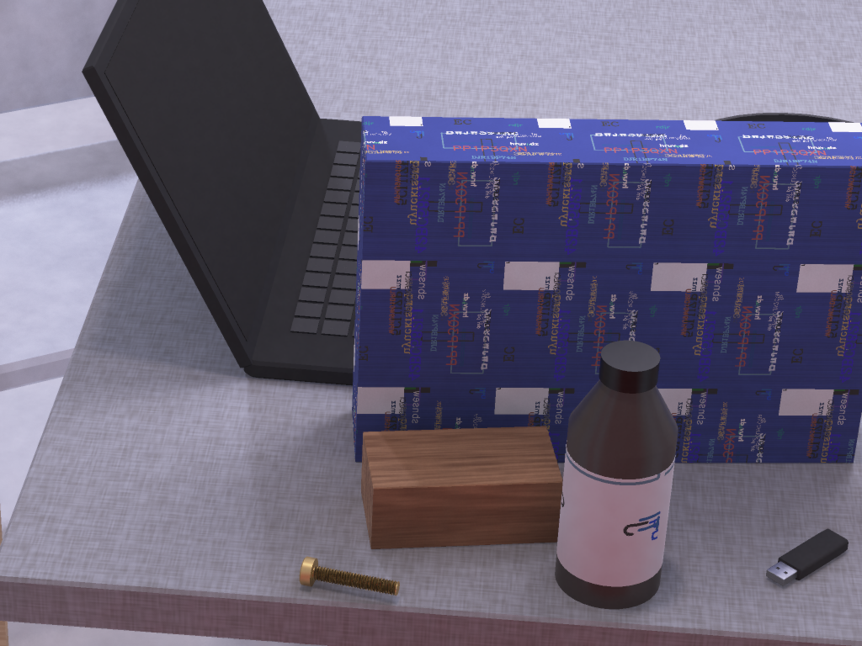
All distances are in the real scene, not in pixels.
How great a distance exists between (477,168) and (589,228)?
0.07m

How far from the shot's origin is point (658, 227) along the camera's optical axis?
1.26 metres

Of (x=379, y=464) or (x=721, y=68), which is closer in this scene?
(x=379, y=464)

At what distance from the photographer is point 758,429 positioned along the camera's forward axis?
4.387 feet

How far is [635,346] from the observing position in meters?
1.19

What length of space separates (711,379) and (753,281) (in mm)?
66

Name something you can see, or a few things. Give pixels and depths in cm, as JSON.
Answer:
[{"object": "box", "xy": [607, 258], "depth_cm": 127.2}, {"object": "bottle", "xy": [617, 484], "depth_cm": 118.5}]

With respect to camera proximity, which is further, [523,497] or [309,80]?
[309,80]

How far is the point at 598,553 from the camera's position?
120.9 cm

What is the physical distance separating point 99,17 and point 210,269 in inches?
49.57

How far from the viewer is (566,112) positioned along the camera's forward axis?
1740 millimetres

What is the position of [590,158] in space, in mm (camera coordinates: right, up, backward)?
(85, 88, -1247)

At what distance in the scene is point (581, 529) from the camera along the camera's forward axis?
3.964 feet

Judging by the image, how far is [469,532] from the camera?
126.3cm

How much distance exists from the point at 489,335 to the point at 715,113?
51.7cm

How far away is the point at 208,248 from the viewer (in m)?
1.39

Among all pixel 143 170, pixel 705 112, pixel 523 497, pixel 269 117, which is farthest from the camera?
pixel 705 112

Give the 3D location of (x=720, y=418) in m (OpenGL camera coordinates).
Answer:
(0.165, -0.054, -1.332)
